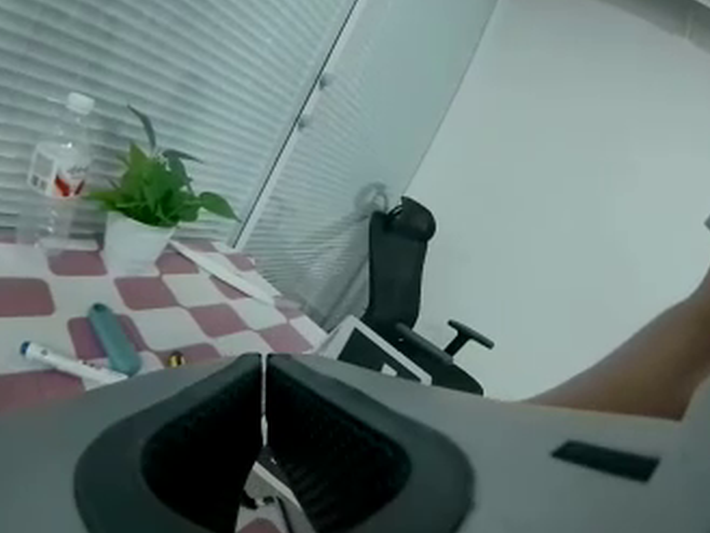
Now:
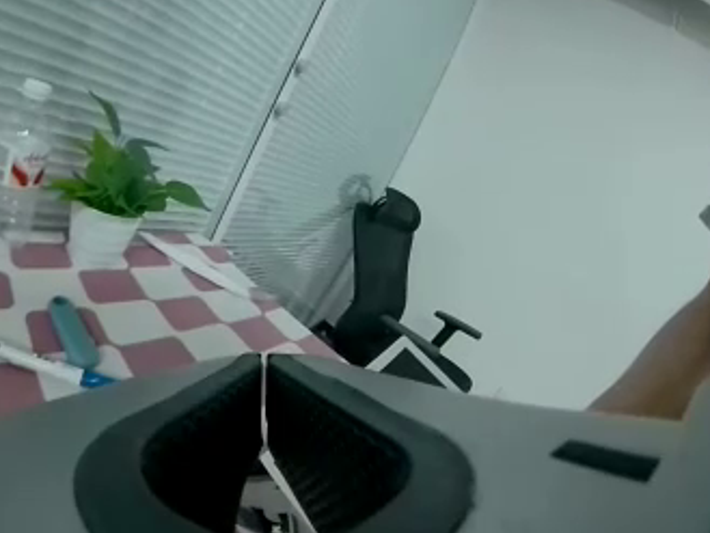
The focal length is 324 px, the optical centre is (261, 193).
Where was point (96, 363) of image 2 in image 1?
[137, 369]
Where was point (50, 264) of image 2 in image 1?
[87, 271]
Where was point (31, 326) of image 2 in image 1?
[73, 333]
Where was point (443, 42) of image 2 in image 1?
[460, 52]
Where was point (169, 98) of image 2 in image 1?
[200, 110]
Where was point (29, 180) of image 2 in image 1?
[70, 190]
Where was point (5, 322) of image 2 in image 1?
[48, 329]
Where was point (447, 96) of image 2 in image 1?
[463, 105]
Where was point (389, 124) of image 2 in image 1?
[406, 133]
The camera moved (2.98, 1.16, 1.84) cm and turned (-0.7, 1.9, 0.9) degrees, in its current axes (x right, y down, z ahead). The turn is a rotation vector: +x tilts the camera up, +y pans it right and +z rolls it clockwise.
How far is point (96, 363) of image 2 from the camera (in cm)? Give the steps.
Match in image 1: (137, 369)
Lens distortion: too large to triangulate
Estimated depth: about 28.5 cm
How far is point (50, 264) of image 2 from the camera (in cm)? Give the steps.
Match in image 1: (87, 271)
Lens distortion: too large to triangulate
Estimated depth: about 40.0 cm
